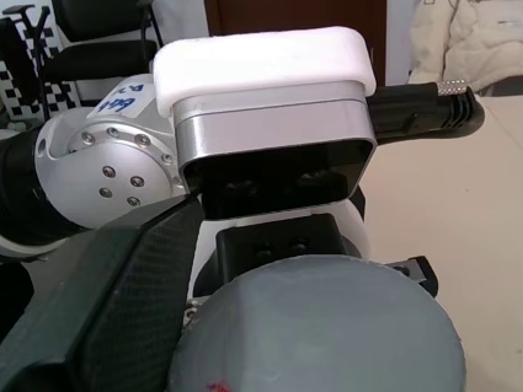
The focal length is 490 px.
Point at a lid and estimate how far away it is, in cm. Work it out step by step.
Pixel: (316, 344)
Opposite edges: (172, 363), (464, 363)
Size in the image = 464 - 172 = 292 px
Real size ≈ 4.7 cm
Distance from the camera = focal length × real size / size in the image = 490 × 4.7 / 292 = 7.9 cm
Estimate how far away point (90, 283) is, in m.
0.062
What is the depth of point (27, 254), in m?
0.237
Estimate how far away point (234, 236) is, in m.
0.120
